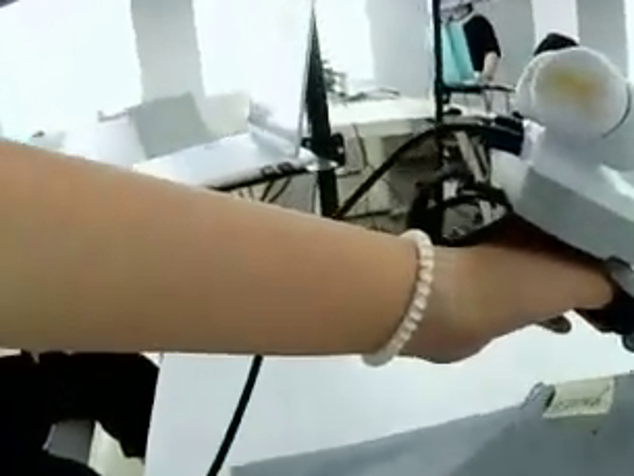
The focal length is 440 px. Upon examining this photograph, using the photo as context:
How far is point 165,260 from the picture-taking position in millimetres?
126

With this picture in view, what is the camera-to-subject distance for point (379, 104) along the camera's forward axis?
2767mm

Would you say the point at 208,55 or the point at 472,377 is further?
the point at 208,55

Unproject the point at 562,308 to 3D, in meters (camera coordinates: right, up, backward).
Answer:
(0.102, -0.025, -0.161)

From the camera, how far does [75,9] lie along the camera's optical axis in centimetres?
370.9

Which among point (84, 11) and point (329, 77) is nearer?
point (329, 77)

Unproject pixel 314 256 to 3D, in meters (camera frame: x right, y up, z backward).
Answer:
(-0.001, -0.006, -0.149)

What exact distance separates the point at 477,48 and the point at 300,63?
7.925 feet

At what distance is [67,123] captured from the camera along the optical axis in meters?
4.13

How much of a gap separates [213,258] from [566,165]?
13.0 centimetres

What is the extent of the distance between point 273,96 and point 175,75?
4.17 metres

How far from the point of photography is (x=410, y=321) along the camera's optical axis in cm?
15.6

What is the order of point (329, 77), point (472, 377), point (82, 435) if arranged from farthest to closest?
point (329, 77), point (82, 435), point (472, 377)

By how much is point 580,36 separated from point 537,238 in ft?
15.11

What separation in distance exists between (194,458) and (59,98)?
4895 millimetres

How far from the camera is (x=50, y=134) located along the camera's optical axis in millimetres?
3843

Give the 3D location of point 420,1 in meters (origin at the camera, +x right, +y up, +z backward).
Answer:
(1.103, 2.606, -4.174)

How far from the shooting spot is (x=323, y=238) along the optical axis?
153 millimetres

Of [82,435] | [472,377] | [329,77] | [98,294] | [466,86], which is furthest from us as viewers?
[329,77]

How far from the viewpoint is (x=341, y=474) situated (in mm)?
245

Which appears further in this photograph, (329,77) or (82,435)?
(329,77)

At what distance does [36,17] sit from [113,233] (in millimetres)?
5136

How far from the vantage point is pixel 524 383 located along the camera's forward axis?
0.31 meters
